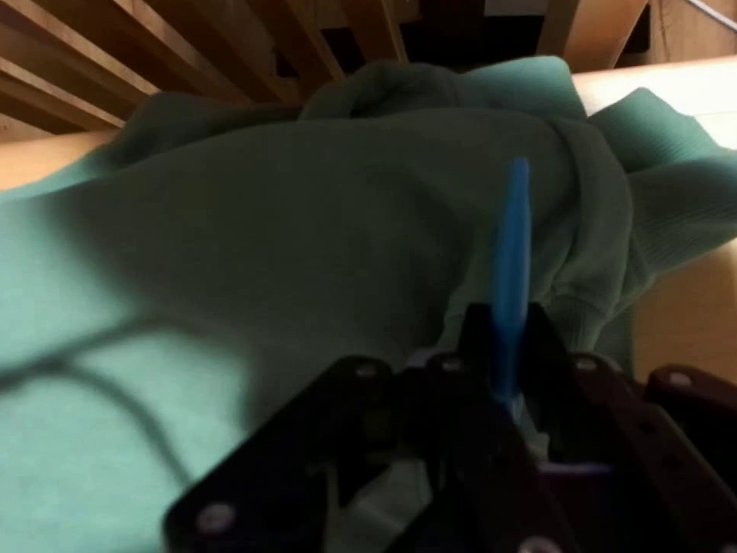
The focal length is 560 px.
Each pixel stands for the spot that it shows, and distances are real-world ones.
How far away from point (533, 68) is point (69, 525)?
0.816 feet

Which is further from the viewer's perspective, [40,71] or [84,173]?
[40,71]

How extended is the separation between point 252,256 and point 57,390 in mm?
85

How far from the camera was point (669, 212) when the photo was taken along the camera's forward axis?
181 millimetres

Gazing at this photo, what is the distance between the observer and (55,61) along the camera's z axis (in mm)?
314

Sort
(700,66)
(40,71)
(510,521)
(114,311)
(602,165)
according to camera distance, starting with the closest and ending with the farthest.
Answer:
1. (510,521)
2. (602,165)
3. (114,311)
4. (700,66)
5. (40,71)

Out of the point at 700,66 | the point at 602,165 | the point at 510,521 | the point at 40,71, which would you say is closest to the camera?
the point at 510,521

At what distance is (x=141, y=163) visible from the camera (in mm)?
198

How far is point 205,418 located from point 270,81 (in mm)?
245

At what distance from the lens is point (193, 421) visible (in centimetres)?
19.6

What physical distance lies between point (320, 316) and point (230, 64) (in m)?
0.213

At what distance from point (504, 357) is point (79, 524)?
16.5 centimetres

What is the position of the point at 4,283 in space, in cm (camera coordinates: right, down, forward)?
(-12.6, 0.2, 20.1)

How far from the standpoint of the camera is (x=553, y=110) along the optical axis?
226 millimetres

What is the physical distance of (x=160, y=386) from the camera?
196mm

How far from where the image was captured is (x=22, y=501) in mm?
208

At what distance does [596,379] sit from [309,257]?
10.3 cm

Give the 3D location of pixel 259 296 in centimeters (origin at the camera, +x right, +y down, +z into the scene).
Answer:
(-3.6, 0.7, 18.9)

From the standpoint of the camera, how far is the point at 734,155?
0.615 feet

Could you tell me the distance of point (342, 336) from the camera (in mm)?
184

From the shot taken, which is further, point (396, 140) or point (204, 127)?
point (204, 127)

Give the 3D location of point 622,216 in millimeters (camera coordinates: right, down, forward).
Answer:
(76, -18, 166)
